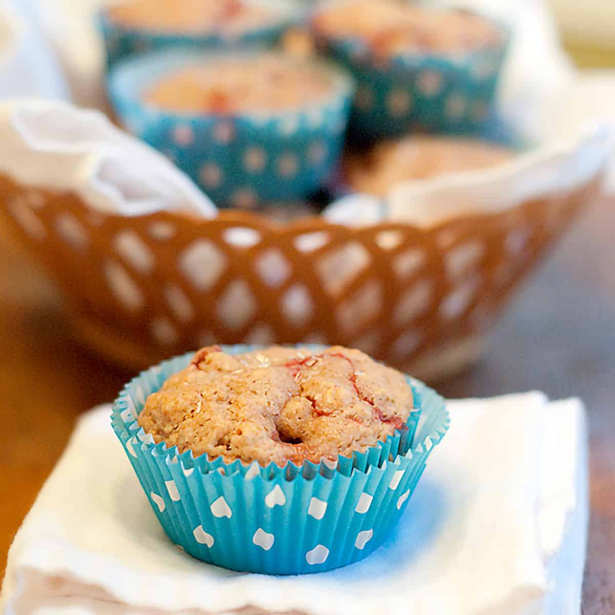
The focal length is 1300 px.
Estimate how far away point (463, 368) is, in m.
0.39
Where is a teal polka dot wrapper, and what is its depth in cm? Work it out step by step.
Location: (276, 493)
Edges: (141, 483), (409, 498)
Apparent size = √((409 - 141)² + (498 - 483)²) = 268 px
Real size ≈ 5.5 cm
Depth = focal length × real size / apparent size = 1300 × 5.5 / 268 = 26.7 cm
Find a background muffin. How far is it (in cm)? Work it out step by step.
Location: (238, 120)
Edges: (108, 90), (341, 142)
Apparent size = √((341 - 108)² + (142 - 90)²) = 239 px
Real size ≈ 8.0 cm
Depth = focal length × real size / apparent size = 1300 × 8.0 / 239 = 43.5 cm
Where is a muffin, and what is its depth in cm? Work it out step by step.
Location: (279, 454)
Edges: (123, 446), (426, 456)
Apparent size = √((426 - 123)² + (456 - 446)²) = 303 px
Real size ≈ 6.2 cm
Depth = focal length × real size / apparent size = 1300 × 6.2 / 303 = 26.6 cm
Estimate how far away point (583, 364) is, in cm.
39.3
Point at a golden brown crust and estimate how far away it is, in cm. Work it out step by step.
Location: (279, 405)
Edges: (142, 411), (411, 400)
Apparent size = √((411 - 142)² + (411 - 400)²) = 269 px
Real size ≈ 5.6 cm
Depth = focal length × real size / apparent size = 1300 × 5.6 / 269 = 27.1 cm
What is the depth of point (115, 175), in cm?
34.5
